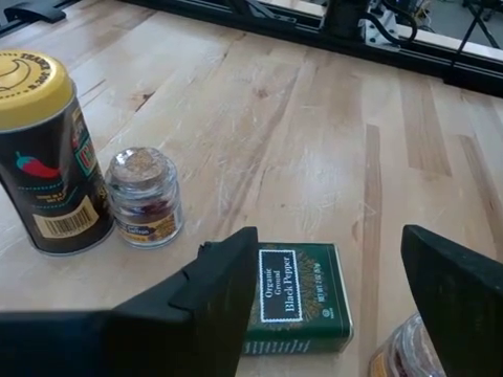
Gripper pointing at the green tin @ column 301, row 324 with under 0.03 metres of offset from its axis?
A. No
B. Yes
A
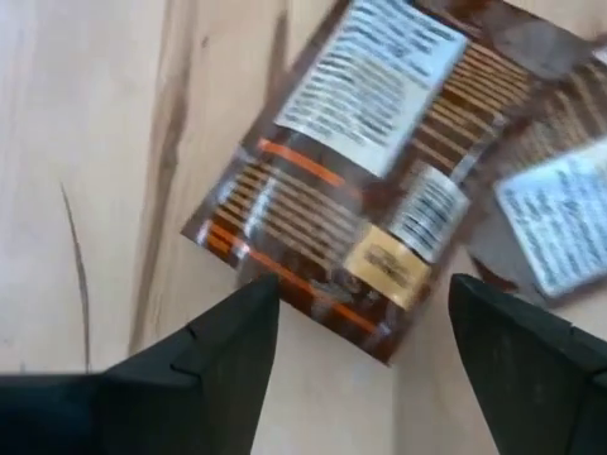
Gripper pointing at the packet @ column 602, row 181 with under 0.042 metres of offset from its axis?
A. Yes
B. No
B
